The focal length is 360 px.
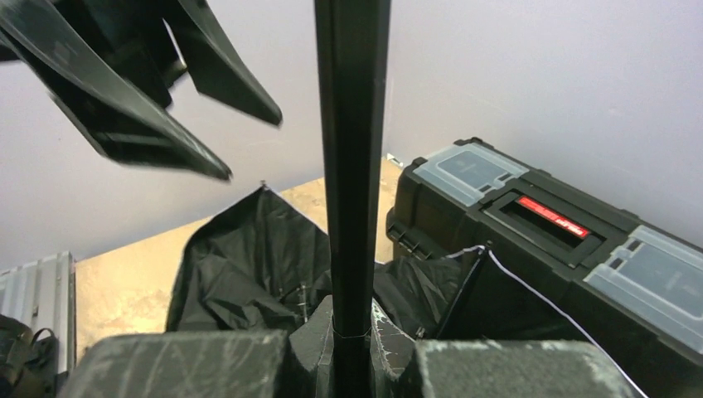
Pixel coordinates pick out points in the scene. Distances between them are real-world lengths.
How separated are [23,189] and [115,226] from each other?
0.496ft

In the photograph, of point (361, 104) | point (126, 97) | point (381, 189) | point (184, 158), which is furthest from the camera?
point (381, 189)

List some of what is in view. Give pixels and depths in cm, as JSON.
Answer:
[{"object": "shaft", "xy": [352, 166], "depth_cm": 5.2}, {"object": "toolbox", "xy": [538, 240], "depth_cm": 41.6}]

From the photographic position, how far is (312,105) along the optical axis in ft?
2.56

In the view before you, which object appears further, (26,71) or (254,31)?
(254,31)

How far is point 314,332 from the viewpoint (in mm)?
89

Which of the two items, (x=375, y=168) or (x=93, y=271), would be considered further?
(x=93, y=271)

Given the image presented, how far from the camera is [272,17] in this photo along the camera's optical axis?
63.9 cm

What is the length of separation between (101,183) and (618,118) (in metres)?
0.82

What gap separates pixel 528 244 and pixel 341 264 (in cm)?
40.0

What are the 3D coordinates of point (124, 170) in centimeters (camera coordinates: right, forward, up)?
(-42.1, 64.4, 6.0)

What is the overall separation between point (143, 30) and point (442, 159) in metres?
0.42

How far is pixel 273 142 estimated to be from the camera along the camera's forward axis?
77.8 centimetres

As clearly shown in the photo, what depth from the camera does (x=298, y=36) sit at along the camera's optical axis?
68.2cm

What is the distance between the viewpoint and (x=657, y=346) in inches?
12.54

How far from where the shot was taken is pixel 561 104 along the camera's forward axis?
0.52m

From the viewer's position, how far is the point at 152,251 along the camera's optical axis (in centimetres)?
68.7

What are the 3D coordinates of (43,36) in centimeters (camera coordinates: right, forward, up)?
(-13.7, 15.5, 7.3)
